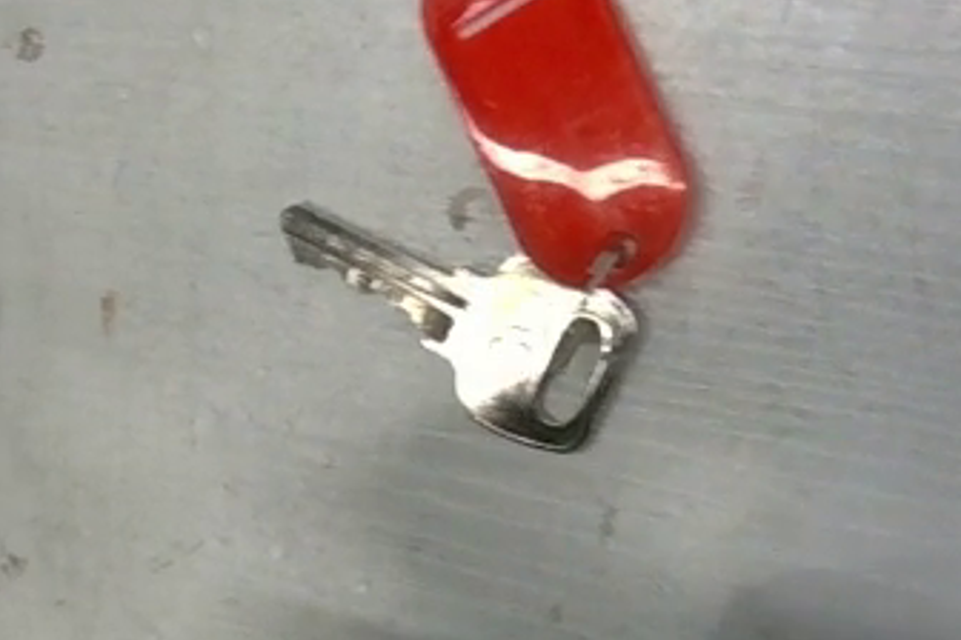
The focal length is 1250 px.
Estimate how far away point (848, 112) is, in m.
0.14
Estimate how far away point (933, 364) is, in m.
0.14
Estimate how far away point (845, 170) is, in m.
0.14
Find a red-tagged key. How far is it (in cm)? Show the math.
Location: (544, 67)
Edge pixels: (469, 135), (639, 59)
Span in the image = sqrt((639 - 469)**2 + (135 - 59)**2) = 186 px
Actual span ~ 2.2 cm
Depth = focal length * actual span / span in the image = 1250 * 2.2 / 186 = 14.8 cm
